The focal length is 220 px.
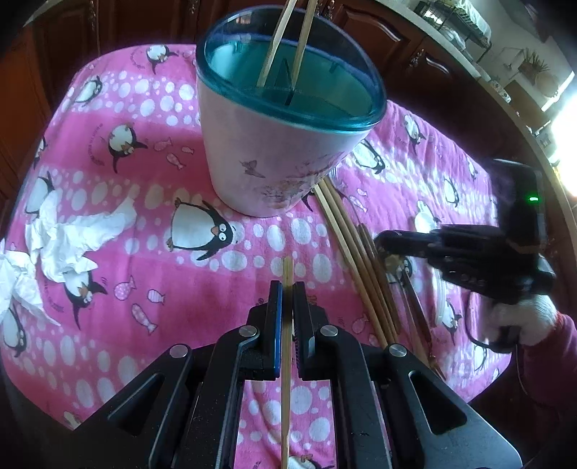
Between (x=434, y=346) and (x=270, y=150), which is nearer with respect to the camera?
(x=270, y=150)

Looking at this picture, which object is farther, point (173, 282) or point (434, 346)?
point (434, 346)

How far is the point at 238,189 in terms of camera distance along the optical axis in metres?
0.150

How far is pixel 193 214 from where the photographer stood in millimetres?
168

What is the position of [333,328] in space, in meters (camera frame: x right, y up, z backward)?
(0.019, -0.036, -0.081)

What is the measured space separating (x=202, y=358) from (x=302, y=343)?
37mm

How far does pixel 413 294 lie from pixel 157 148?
301 mm

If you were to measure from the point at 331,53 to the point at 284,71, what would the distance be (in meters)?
0.041

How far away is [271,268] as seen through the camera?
17.1 cm

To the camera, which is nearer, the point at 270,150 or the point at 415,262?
the point at 270,150

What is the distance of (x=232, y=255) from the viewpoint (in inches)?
6.50

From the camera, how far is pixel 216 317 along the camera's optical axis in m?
0.143

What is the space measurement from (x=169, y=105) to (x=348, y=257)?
0.247m

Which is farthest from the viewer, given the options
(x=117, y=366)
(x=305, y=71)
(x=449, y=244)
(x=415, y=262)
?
(x=415, y=262)

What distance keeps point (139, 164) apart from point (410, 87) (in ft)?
3.466

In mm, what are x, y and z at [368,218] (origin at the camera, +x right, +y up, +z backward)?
(88, 19, -224)

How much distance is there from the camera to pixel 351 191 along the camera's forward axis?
0.232m

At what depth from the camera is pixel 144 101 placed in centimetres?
17.9

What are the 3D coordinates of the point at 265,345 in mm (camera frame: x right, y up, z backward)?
(-7, -41, -76)

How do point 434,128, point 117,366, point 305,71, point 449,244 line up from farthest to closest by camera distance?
point 434,128 > point 449,244 > point 305,71 > point 117,366

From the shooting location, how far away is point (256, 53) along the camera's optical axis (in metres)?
0.123

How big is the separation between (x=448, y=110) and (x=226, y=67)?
1.226 m

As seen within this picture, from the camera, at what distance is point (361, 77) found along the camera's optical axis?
0.407 ft
